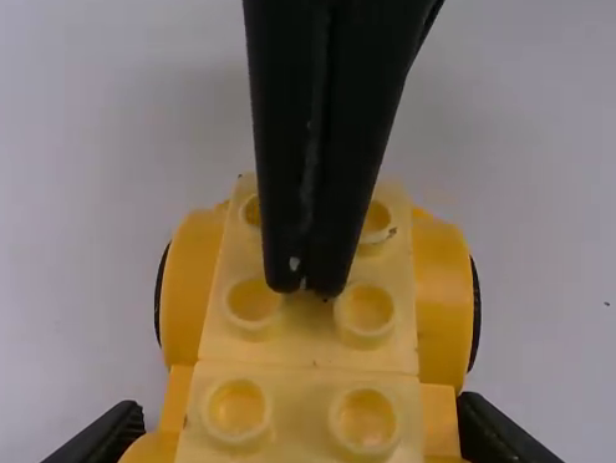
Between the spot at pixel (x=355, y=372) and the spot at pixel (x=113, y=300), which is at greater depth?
the spot at pixel (x=113, y=300)

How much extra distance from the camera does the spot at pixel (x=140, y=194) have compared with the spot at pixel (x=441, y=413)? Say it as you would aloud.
fifty-eight millimetres

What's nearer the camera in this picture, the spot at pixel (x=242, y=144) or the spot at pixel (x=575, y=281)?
the spot at pixel (x=575, y=281)

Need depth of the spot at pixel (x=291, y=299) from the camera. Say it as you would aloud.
seventy-one millimetres

